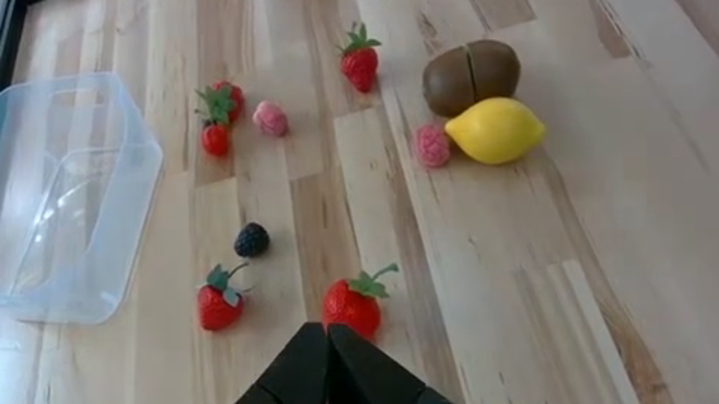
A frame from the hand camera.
Estimate the kiwi at 471,76's real width, not how big it looks in the image.
Answer:
3.8 cm
What's the length of the vector from the kiwi at 471,76 to the dark berry at 252,241?
Answer:
18.7 cm
Distance of the dark berry at 252,241 from the lens?
Answer:
35.0 cm
